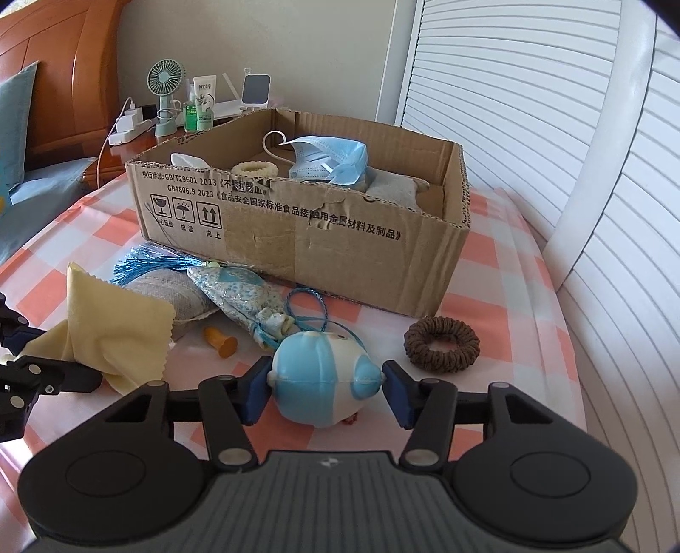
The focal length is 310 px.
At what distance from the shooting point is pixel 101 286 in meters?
0.130

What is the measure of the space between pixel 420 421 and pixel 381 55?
3.397 ft

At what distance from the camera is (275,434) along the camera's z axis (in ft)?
0.480

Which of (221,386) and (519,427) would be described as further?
(221,386)

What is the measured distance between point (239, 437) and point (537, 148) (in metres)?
0.493

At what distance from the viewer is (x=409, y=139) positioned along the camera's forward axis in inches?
13.89

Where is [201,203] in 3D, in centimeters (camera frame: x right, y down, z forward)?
(-8.8, -6.1, 20.1)

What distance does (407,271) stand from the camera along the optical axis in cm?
18.4

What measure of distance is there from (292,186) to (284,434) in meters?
0.133

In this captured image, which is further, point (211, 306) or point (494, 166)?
point (494, 166)

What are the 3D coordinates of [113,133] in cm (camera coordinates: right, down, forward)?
(-57.7, -42.1, 61.9)

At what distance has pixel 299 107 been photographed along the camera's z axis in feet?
2.852

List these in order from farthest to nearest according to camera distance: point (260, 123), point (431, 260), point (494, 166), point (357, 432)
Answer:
1. point (494, 166)
2. point (260, 123)
3. point (431, 260)
4. point (357, 432)

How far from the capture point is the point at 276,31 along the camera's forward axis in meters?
0.684

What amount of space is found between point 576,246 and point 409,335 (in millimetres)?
250

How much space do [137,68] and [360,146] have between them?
2.972ft

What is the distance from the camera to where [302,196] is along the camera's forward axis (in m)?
0.174

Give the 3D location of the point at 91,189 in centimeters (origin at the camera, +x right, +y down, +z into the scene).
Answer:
(-53.5, -23.0, 53.5)

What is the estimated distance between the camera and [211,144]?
292 mm

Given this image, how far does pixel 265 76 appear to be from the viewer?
617 mm

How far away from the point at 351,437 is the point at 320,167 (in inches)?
10.67

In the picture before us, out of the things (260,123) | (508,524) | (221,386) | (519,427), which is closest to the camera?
(508,524)

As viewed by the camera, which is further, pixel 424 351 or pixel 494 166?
pixel 494 166
